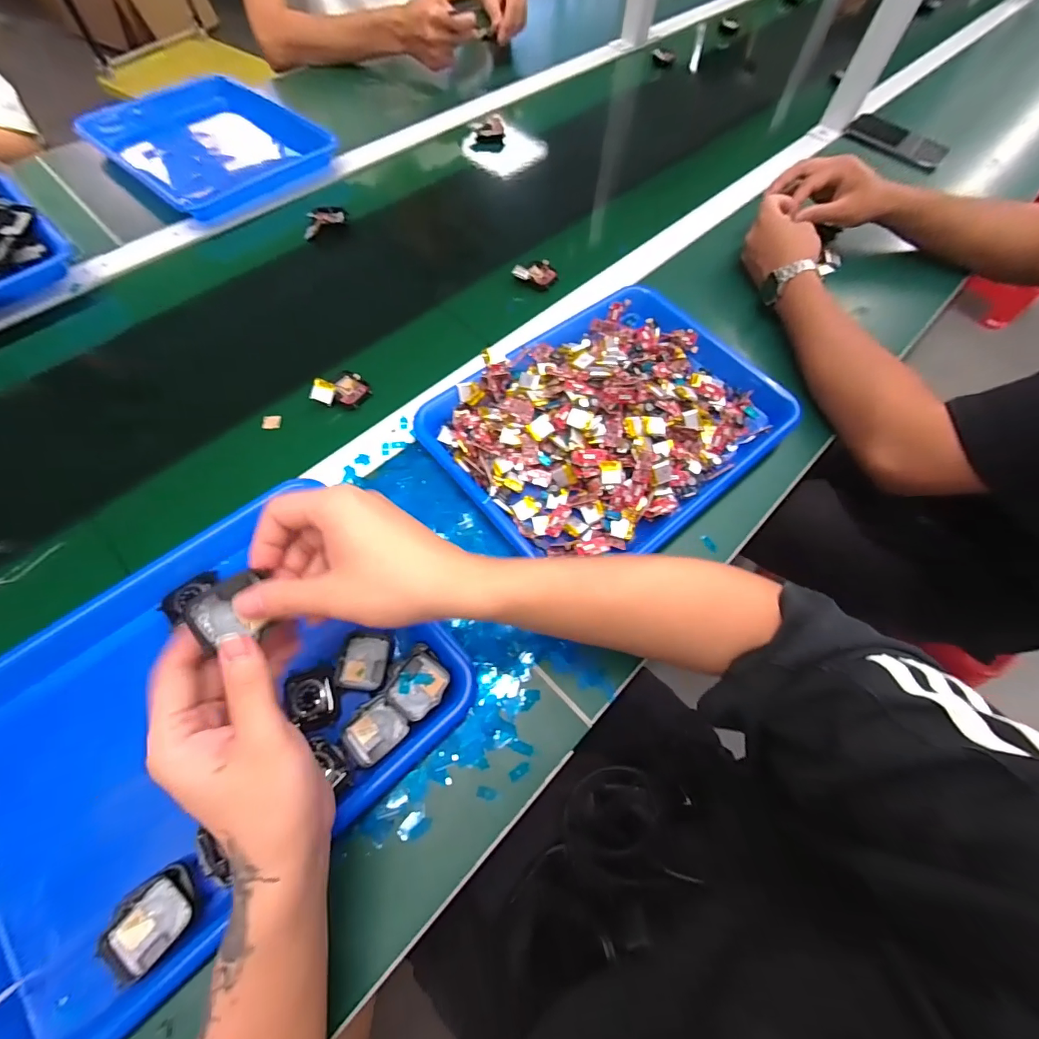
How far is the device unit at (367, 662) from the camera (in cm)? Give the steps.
Edges: (364, 633), (364, 692)
Physical size ≈ 4.6 cm
Size in the image = 692 - 633 = 59 px
Focal length ≈ 450 px
Depth = focal length * physical size / size in the image = 450 * 4.6 / 59 = 35.1 cm
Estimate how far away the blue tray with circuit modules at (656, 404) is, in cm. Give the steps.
Edges: (493, 528), (717, 338)
Physical size ≈ 29.6 cm
Size in the image = sqrt((717 - 493)^2 + (528 - 338)^2) = 294 px
Depth = focal length * physical size / size in the image = 450 * 29.6 / 294 = 45.3 cm
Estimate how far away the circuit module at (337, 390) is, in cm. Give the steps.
Edges: (311, 386), (371, 393)
Physical size ≈ 6.2 cm
Size in the image = sqrt((371 - 311)^2 + (393 - 386)^2) = 60 px
Depth = focal length * physical size / size in the image = 450 * 6.2 / 60 = 46.5 cm
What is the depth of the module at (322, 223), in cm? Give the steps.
Edges: (303, 236), (347, 216)
Physical size ≈ 6.5 cm
Size in the image = sqrt((347 - 303)^2 + (236 - 216)^2) = 48 px
Depth = focal length * physical size / size in the image = 450 * 6.5 / 48 = 60.9 cm
